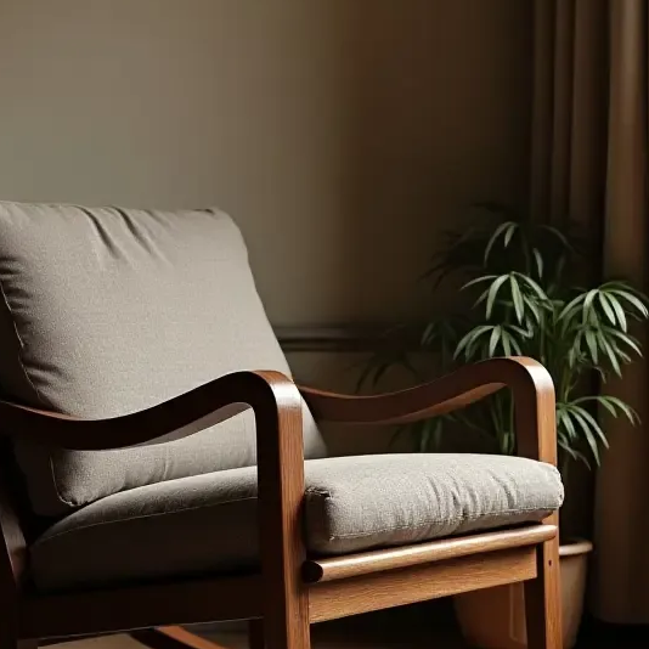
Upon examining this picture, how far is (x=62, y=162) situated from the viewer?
10.8 feet

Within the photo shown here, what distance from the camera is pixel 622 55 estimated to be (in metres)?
3.01

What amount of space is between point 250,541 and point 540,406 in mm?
572

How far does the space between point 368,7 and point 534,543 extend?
154 centimetres

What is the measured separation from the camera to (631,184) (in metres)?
3.03

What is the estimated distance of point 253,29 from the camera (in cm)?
335

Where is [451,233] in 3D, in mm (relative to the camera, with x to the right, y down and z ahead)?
(275, -196, 3351)

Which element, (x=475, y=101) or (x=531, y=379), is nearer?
(x=531, y=379)

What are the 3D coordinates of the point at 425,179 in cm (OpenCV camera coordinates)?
(22, -32, 341)

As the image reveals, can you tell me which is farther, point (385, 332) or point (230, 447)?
point (385, 332)

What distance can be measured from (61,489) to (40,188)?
1264 millimetres

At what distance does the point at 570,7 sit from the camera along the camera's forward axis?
319cm

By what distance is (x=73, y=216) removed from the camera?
2.41 meters

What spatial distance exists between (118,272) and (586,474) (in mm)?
1227

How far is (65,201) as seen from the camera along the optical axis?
3.30m

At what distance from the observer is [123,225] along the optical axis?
2481mm

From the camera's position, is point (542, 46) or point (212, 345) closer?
point (212, 345)

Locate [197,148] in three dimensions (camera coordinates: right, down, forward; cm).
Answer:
(-28, -38, 333)

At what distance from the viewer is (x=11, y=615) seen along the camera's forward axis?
219 centimetres

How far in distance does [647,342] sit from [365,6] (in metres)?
0.97

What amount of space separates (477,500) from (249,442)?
44 cm
